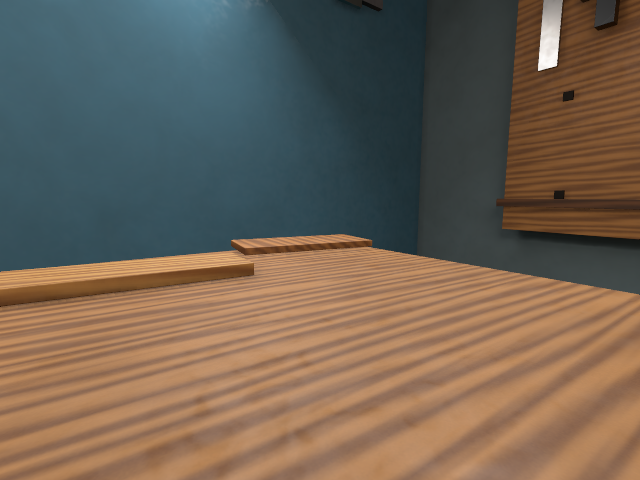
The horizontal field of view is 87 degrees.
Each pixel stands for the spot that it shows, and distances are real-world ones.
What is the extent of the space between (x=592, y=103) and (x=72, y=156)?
2.624 m

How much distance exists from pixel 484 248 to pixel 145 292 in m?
2.458

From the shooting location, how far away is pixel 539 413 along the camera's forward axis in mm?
268

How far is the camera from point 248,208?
2042mm

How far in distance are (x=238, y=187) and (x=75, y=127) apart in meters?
0.802

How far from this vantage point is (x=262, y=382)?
31.1 centimetres

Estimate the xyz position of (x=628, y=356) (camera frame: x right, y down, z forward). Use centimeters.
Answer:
(33.2, 12.5, 36.4)

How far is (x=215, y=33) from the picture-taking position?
5.986 ft

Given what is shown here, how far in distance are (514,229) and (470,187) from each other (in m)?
0.518

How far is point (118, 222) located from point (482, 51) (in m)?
2.614

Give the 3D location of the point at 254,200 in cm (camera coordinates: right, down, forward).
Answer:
(-39.9, -24.1, 205.9)

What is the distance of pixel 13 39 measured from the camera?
1.371 m

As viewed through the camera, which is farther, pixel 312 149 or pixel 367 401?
pixel 312 149

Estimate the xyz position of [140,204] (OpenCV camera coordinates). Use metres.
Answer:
(-0.903, -0.179, 1.701)

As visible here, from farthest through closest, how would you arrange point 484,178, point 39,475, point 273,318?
1. point 484,178
2. point 273,318
3. point 39,475

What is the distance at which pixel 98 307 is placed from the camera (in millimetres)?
517

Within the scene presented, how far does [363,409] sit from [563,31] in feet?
8.144

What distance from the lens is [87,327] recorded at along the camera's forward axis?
43.8cm

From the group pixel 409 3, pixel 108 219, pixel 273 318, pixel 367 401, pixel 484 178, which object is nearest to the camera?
pixel 367 401

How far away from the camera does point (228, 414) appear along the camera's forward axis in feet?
0.869

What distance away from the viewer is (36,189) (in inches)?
57.56

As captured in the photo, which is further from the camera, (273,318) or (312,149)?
(312,149)

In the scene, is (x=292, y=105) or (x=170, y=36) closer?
(x=170, y=36)
